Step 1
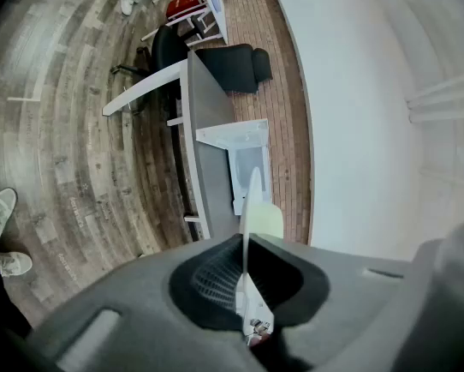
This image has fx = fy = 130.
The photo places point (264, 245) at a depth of 8.7cm.
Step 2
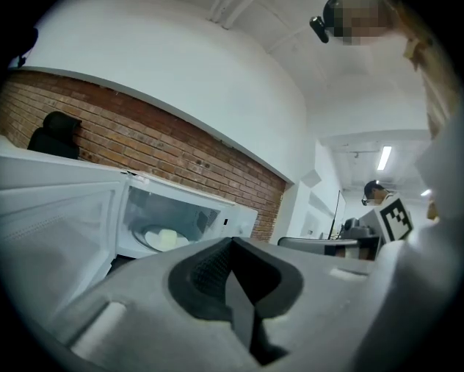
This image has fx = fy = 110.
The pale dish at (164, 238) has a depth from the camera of 32.0cm.
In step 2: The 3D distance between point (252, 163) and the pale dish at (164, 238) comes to 93.8cm.
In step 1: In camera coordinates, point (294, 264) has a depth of 6.2cm.
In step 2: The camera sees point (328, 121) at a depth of 125.7cm.
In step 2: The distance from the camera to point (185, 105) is 57.8cm.
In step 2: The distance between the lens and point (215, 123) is 69.3cm.
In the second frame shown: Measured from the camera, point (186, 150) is 73.3cm away.
